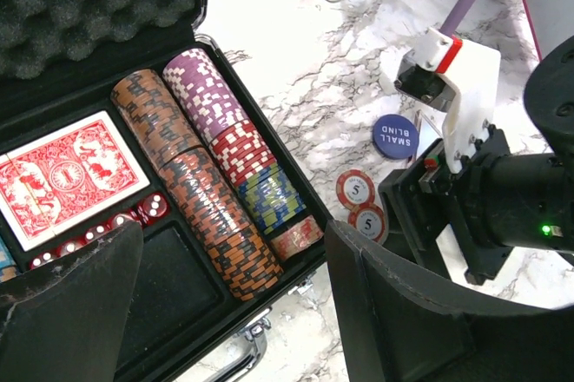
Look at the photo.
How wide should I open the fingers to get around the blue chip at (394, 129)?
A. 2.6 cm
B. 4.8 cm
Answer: B
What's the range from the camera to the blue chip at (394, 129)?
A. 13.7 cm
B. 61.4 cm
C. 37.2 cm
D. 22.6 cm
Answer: C
